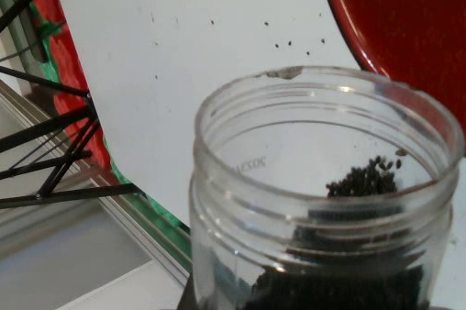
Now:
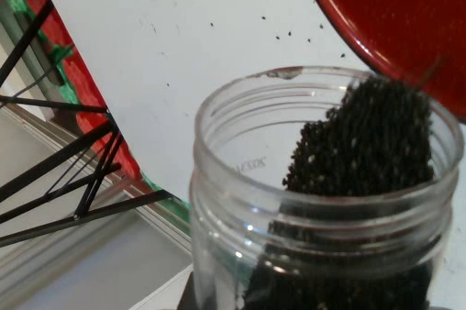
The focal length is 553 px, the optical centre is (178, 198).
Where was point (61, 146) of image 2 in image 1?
[32, 123]
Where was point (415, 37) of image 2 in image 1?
[421, 60]
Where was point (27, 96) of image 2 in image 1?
[7, 66]
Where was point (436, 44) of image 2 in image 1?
[440, 71]
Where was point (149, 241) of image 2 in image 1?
[107, 233]
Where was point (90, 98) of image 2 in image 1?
[71, 80]
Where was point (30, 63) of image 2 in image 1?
[16, 34]
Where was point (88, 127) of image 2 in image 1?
[64, 109]
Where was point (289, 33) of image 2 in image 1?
[289, 43]
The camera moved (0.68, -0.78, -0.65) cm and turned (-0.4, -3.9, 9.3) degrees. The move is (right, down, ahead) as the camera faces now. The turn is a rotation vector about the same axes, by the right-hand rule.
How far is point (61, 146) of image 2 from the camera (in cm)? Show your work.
Match in image 1: (32, 123)
Lens distortion: small
Without the rotation = (32, 123) rotated by (0.4, 3.9, -9.3) degrees = (61, 142)
Shift in y = 142 - 146 = -4 px, too small to triangulate
Estimated depth: about 152.7 cm
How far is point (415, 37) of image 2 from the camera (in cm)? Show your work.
Match in image 1: (421, 60)
Lens distortion: small
Without the rotation = (421, 60) rotated by (0.4, 3.9, -9.3) degrees = (441, 10)
Shift in y = 10 - 37 = -27 px
Pixels from centre = 10 - 198 = -188 px
Depth = (focal length * move down - pixels from centre * move ahead) / shift = (553 * (-0.78) - (-188) * (-0.65)) / (-27) = (-431.34 - 122.2) / (-27) = -553.54 / (-27) = 20.5 cm
